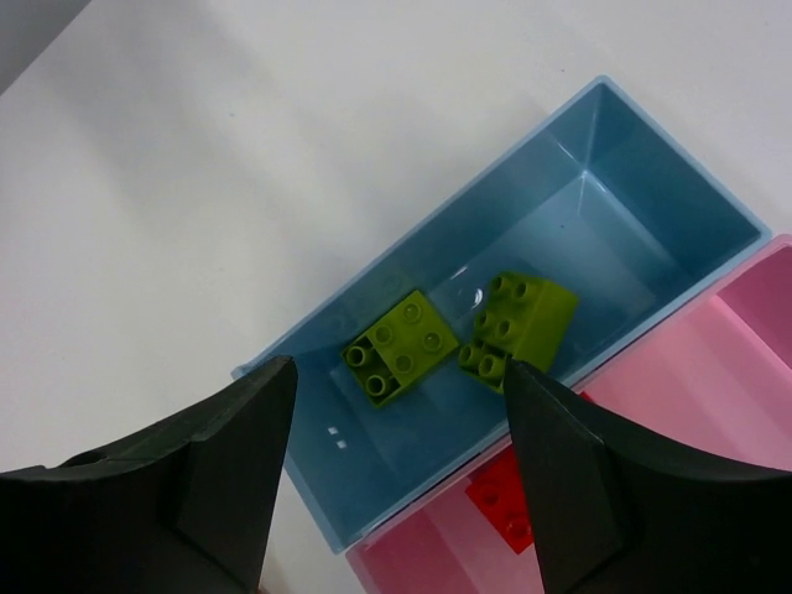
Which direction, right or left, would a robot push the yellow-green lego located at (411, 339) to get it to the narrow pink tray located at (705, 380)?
Right
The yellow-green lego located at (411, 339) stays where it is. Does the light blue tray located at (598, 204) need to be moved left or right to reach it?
Left
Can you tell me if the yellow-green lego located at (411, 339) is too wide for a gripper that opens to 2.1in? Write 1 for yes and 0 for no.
0
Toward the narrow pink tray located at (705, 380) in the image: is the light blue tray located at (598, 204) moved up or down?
Down
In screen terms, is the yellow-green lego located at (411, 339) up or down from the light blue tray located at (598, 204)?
Down
